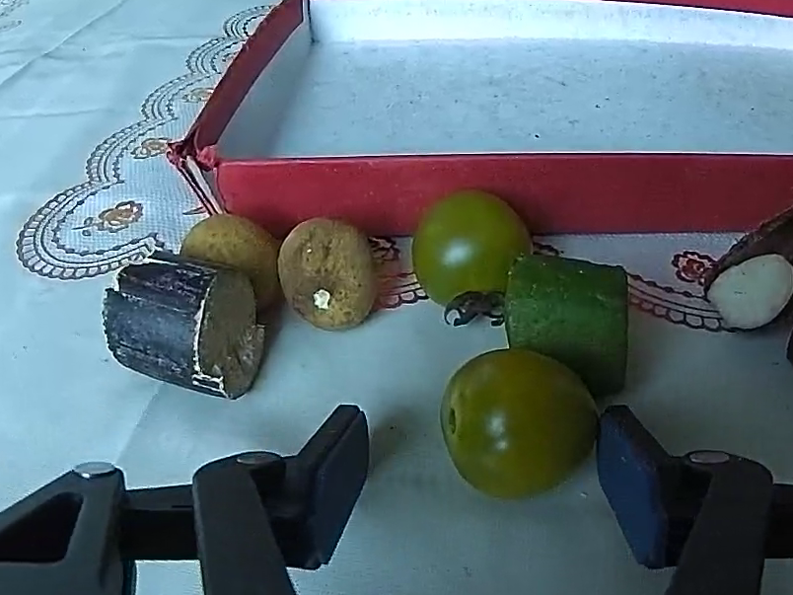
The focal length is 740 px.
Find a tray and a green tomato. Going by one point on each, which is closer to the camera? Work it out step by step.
Tray: pixel (613, 107), depth ≈ 32.2 cm
Green tomato: pixel (520, 418), depth ≈ 15.0 cm
Compare the depths: 15.0 < 32.2
Closer to the camera: green tomato
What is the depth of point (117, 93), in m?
0.339
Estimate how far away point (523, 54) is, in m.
0.369
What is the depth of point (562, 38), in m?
0.387
